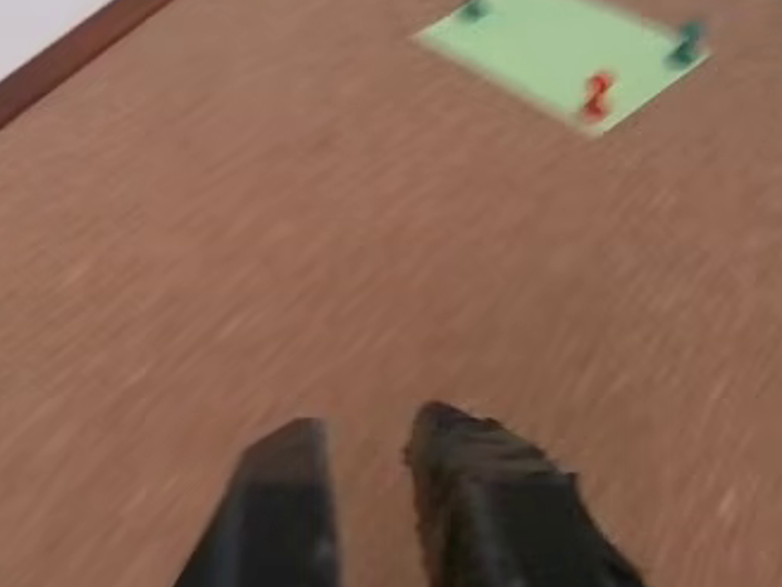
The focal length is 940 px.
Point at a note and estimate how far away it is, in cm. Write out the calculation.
Position in the image: (561, 34)
Edges: (439, 21), (672, 85)
Apparent size = sqrt((672 - 439)^2 + (85 - 21)^2) = 242 px
Physical size: about 8.0 cm
Distance from the camera = focal length * physical size / apparent size = 940 * 8.0 / 242 = 31.1 cm
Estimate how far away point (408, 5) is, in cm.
32.7
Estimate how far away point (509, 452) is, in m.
0.082
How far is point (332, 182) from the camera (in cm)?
27.2
